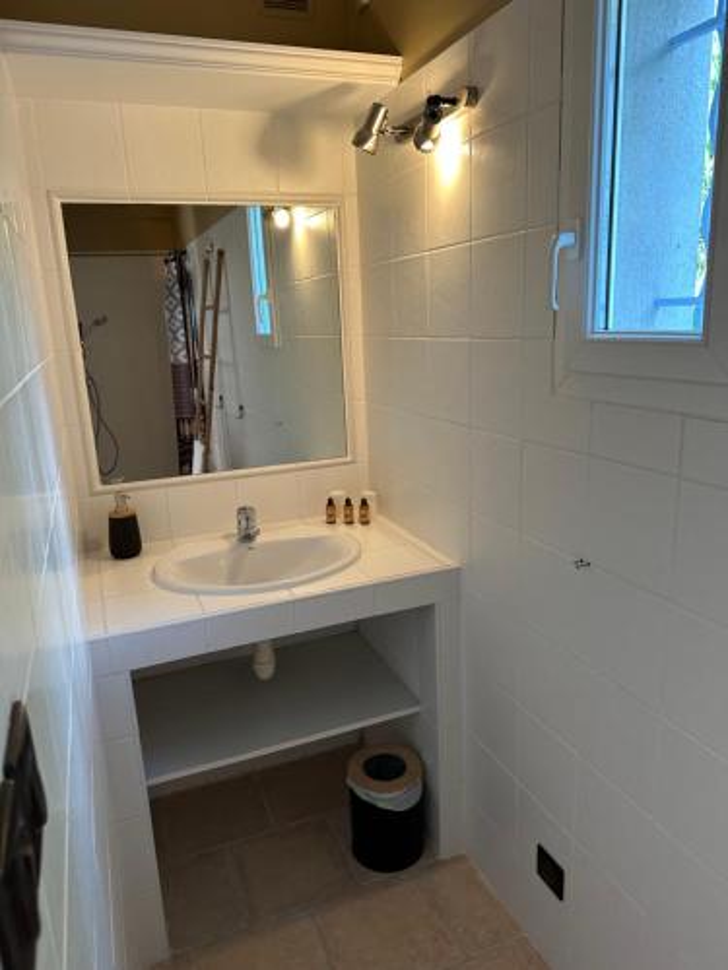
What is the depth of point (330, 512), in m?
2.207
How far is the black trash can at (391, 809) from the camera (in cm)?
190.3
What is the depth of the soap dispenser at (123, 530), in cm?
194.6
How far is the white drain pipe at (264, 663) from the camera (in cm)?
196.3
